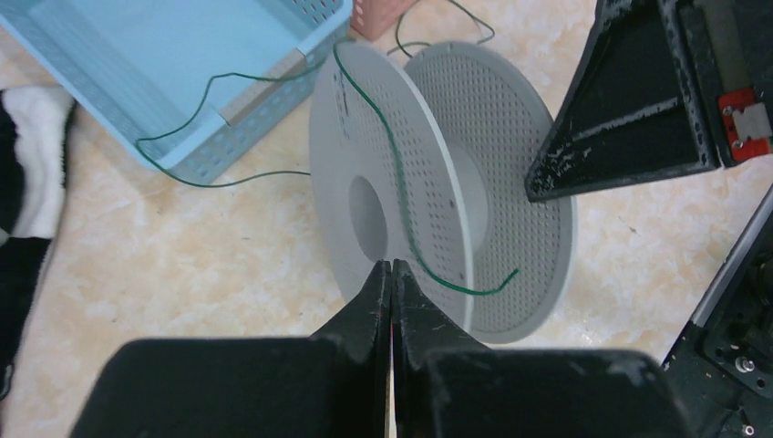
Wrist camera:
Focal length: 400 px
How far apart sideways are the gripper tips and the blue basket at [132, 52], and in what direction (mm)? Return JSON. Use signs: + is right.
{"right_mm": -261}

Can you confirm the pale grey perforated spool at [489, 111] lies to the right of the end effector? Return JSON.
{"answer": true}

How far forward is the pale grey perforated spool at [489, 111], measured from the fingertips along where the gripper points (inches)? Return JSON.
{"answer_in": 4}

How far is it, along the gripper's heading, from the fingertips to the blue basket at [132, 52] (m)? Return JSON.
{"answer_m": 0.30}

